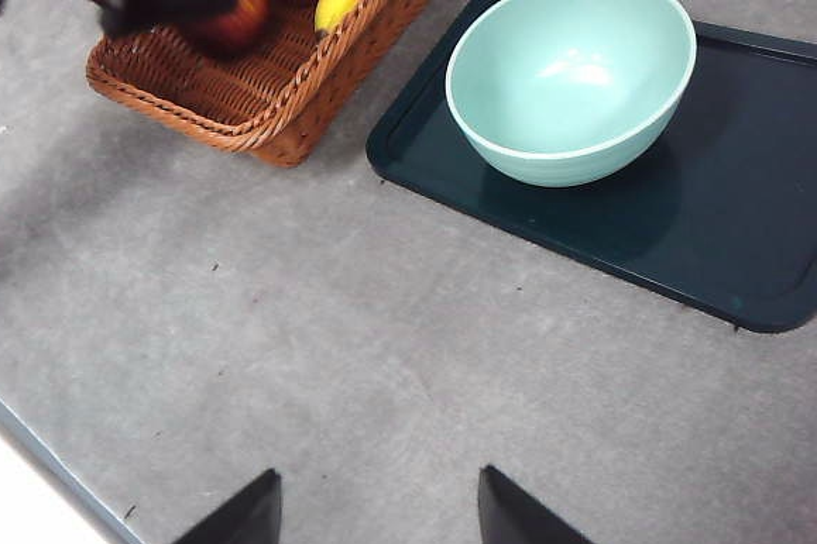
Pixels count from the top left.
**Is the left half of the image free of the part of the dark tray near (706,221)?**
yes

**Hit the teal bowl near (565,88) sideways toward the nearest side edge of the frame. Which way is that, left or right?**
right

